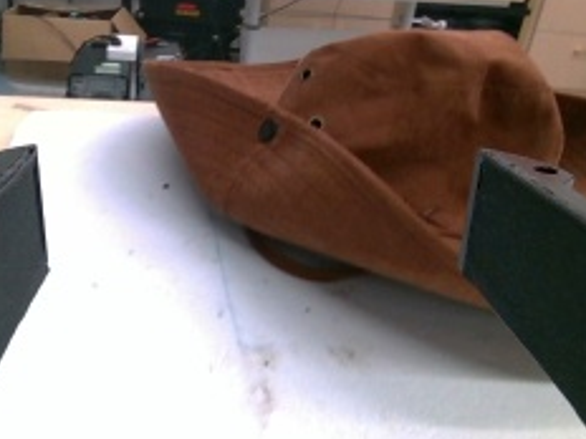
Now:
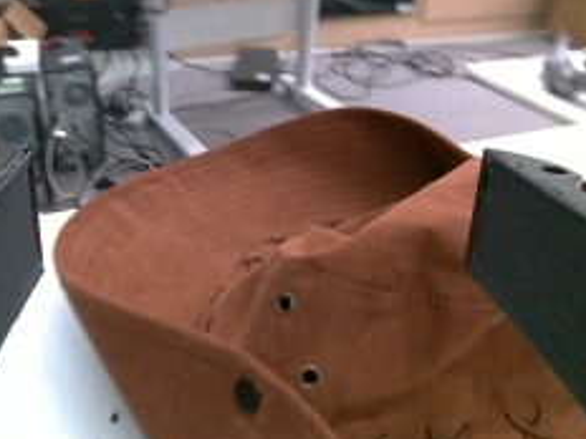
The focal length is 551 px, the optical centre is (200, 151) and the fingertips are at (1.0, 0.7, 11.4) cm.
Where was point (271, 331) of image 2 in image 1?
[294, 92]
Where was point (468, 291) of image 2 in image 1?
[446, 78]
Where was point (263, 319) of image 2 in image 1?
[291, 85]
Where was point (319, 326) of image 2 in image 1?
[328, 90]
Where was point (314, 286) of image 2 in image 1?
[329, 61]
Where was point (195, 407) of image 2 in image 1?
[229, 144]
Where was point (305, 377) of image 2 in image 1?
[313, 123]
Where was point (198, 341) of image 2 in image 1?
[239, 94]
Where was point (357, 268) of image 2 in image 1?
[363, 52]
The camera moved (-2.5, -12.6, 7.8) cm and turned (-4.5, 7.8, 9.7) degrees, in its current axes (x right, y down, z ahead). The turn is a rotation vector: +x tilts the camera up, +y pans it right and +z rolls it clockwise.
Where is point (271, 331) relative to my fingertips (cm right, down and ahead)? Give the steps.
Same point in image 1: (294, 92)
Lens distortion: small
Corrected for the turn = (294, 92) rotated by (4.5, -7.8, -9.7) degrees = (204, 40)
Shift in y = 40 - 331 = -291 px
Pixels from centre = 40 - 151 = -111 px
Depth = (focal length * move down - pixels from centre * move ahead) / shift = (551 * (-12.6) - (-111) * 7.8) / (-291) = (-6942.6 - (-865.8)) / (-291) = -6076.8 / (-291) = 20.9 cm
Right of the camera = (x - centre x) * depth / focal length = (271 - 200) * 20.9 / 551 = 2.7 cm
Down from the camera = (y - centre y) * depth / focal length = (331 - 151) * 20.9 / 551 = 6.8 cm
Offset = (right, down, depth) - fingertips = (2.7, 6.8, 20.9) - (1.0, 0.7, 11.4) = (1.7, 6.1, 9.5) cm
Between the fingers? no
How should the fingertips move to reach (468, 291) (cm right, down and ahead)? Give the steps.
Same point in image 1: (446, 78)
Lens distortion: small
Corrected for the turn = (446, 78) rotated by (4.5, -7.8, -9.7) degrees = (346, 5)
Shift in y = 5 - 291 = -286 px
Pixels from centre = 5 - 151 = -146 px
Depth = (focal length * move down - pixels from centre * move ahead) / shift = (551 * (-12.6) - (-146) * 7.8) / (-286) = (-6942.6 - (-1138.8)) / (-286) = -5803.8 / (-286) = 20.3 cm
Right of the camera = (x - centre x) * depth / focal length = (468 - 200) * 20.3 / 551 = 9.9 cm
Down from the camera = (y - centre y) * depth / focal length = (291 - 151) * 20.3 / 551 = 5.2 cm
Offset = (right, down, depth) - fingertips = (9.9, 5.2, 20.3) - (1.0, 0.7, 11.4) = (8.9, 4.5, 8.9) cm
Between the fingers? no
